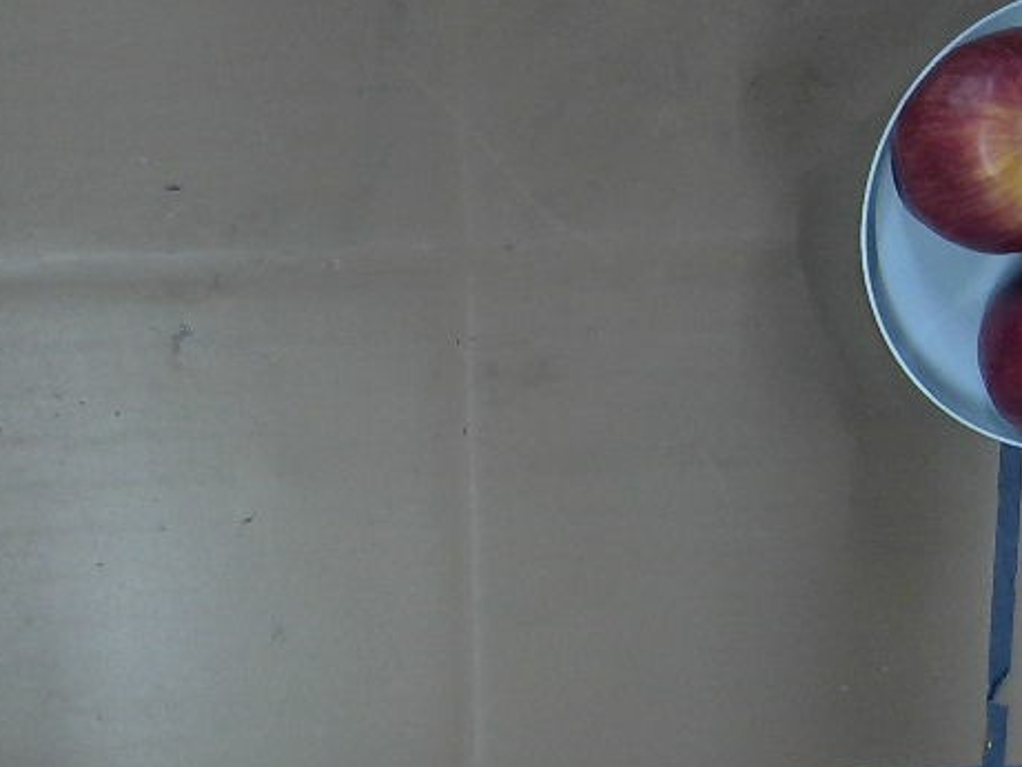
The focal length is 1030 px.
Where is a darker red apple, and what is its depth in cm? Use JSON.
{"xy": [1016, 134], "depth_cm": 34.9}
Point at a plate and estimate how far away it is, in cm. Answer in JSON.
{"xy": [932, 287], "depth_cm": 41.8}
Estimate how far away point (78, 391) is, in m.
0.429
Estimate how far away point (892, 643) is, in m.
0.448
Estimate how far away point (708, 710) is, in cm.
45.2
